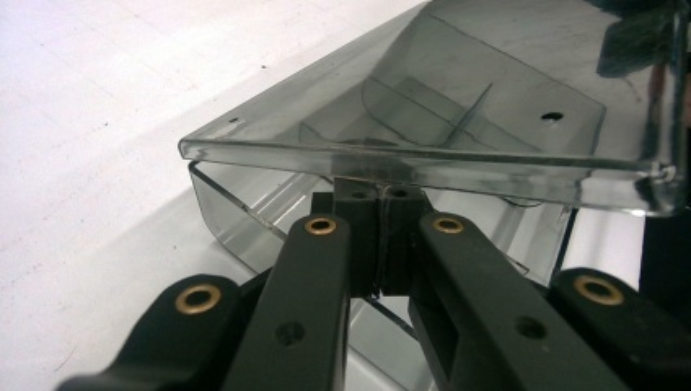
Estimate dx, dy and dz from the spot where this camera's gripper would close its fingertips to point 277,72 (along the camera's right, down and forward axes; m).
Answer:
(-0.049, -0.076, 0.124)

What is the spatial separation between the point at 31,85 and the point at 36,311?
131 mm

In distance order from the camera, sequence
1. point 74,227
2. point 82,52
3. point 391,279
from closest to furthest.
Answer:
point 391,279
point 74,227
point 82,52

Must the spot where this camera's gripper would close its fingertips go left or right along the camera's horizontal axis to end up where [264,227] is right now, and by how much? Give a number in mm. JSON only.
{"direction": "left", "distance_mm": 30}

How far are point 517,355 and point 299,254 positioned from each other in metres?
0.04

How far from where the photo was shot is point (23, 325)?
121 mm

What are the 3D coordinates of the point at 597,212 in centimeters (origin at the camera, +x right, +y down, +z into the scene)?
(15.1, 1.0, 21.1)

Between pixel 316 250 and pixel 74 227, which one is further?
pixel 74 227

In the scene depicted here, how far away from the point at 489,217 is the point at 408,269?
12.2 centimetres

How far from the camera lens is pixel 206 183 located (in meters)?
0.12

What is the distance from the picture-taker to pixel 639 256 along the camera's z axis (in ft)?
0.64

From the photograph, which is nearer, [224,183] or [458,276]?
[458,276]

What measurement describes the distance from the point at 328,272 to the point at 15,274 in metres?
0.14

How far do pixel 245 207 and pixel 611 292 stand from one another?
0.10 m

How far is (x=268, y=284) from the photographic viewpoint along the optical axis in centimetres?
6.1

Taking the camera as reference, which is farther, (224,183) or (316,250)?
(224,183)

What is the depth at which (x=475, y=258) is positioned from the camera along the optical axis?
0.07m

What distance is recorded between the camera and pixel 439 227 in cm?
7.8

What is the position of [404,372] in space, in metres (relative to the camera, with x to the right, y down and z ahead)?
(0.023, 0.067, 0.134)

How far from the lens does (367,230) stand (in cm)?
8.5

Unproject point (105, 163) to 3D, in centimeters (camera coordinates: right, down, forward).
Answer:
(-11.4, -1.5, 16.6)

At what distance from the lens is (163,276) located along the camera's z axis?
0.14 metres

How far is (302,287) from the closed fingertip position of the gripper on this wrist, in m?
0.05

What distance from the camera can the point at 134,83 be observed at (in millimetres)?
202

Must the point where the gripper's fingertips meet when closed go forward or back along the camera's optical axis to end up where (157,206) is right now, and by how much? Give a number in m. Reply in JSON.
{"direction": "forward", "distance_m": 0.050}

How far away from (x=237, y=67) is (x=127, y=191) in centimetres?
10.9

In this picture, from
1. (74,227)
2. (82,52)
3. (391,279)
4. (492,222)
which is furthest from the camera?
(82,52)
